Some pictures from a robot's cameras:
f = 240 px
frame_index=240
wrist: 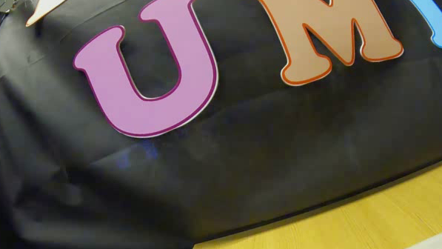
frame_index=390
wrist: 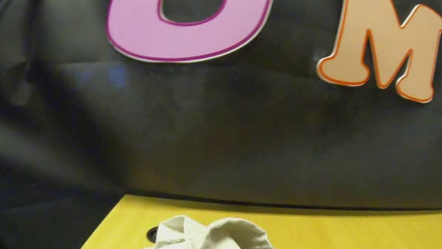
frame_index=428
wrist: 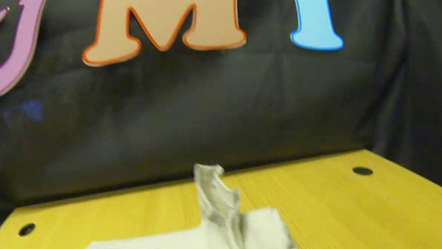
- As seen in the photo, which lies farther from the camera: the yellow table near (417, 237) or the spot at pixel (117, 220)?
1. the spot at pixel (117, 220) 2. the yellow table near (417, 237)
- 1. the spot at pixel (117, 220)
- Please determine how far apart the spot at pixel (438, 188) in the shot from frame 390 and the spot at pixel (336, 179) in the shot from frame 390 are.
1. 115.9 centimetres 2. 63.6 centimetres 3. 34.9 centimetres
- 3. 34.9 centimetres
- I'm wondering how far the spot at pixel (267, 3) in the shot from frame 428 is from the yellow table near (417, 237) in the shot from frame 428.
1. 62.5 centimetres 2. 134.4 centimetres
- 1. 62.5 centimetres
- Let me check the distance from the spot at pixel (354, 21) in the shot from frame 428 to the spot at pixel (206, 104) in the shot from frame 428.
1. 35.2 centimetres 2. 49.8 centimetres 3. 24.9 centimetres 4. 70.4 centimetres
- 2. 49.8 centimetres
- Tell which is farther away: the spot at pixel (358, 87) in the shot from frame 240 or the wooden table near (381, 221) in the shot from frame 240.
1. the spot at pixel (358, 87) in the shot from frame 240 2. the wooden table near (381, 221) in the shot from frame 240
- 1. the spot at pixel (358, 87) in the shot from frame 240
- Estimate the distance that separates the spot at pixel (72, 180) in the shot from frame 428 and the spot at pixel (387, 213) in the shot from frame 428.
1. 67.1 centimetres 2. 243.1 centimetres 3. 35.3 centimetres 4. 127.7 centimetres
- 1. 67.1 centimetres
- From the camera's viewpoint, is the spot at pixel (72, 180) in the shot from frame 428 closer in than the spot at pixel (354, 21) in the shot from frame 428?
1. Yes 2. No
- 1. Yes
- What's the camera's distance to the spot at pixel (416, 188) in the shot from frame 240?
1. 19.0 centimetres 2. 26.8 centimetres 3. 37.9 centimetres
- 3. 37.9 centimetres
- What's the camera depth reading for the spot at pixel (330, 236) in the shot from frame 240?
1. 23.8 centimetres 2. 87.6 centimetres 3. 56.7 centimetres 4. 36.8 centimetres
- 4. 36.8 centimetres
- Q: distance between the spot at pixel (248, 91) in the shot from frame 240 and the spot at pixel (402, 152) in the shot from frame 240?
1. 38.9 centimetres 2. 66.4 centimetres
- 1. 38.9 centimetres
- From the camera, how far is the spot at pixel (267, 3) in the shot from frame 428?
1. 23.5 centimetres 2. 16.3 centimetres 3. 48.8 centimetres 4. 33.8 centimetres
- 3. 48.8 centimetres
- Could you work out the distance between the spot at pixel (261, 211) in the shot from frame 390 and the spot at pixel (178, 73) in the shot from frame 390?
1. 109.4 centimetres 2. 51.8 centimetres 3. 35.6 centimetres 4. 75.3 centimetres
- 3. 35.6 centimetres
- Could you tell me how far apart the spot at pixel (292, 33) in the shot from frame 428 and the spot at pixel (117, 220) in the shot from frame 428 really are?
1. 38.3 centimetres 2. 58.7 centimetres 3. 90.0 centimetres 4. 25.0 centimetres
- 2. 58.7 centimetres
